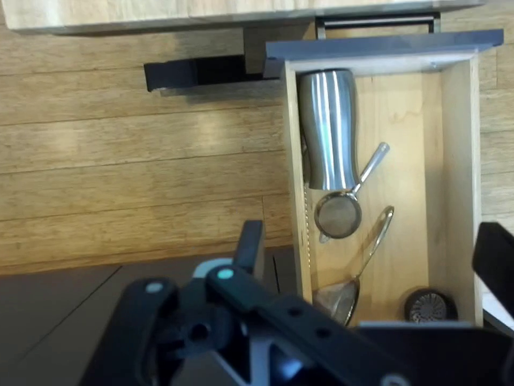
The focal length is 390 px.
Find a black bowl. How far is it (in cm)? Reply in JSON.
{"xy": [427, 307], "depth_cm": 64.9}
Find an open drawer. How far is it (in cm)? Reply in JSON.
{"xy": [460, 177], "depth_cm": 60.5}
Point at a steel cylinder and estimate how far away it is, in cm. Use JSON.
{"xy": [330, 128], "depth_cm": 57.2}
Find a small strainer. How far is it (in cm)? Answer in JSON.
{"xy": [338, 216], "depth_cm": 62.9}
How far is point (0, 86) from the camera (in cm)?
123.7
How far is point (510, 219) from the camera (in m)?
1.287
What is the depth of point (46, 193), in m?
1.281
